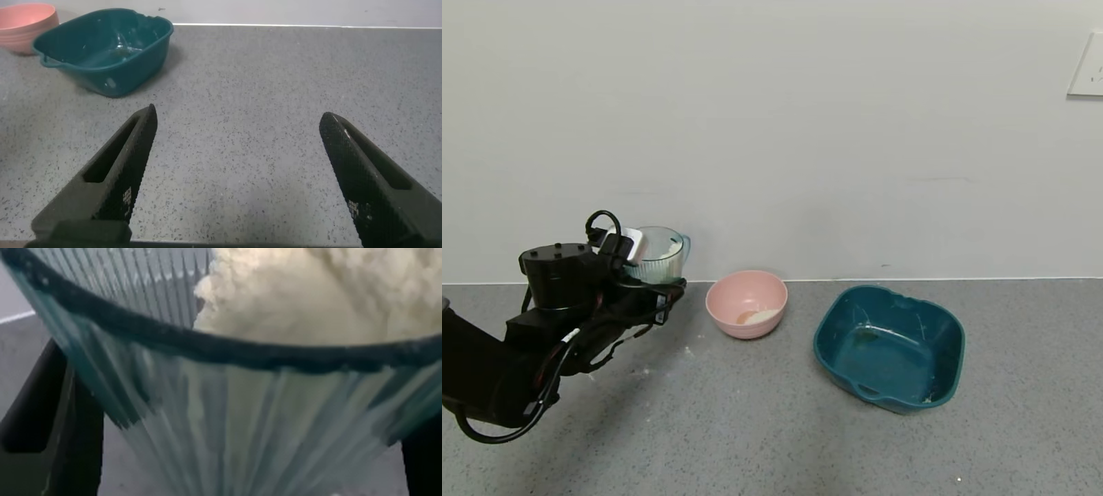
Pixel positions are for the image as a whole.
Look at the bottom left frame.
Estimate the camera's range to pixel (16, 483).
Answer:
2.8 in
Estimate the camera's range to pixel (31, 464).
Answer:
2.9 in
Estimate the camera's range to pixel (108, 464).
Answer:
11.2 in
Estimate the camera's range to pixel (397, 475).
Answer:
9.5 in
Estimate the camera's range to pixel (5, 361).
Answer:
13.7 in
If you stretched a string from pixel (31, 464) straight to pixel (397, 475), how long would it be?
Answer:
8.3 in
